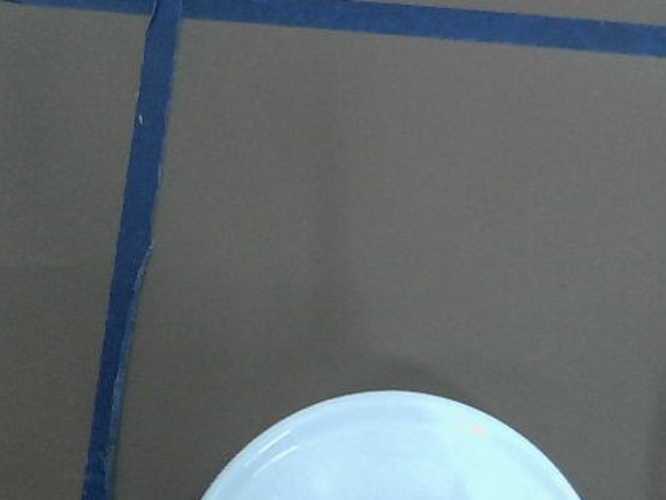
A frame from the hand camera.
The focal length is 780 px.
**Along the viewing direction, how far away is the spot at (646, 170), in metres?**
0.223

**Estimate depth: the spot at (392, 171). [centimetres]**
22.9

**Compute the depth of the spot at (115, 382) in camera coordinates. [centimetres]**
23.2

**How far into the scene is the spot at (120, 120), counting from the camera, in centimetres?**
23.9

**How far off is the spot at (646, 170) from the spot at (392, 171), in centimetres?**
7.6

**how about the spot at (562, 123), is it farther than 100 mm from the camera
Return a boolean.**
True

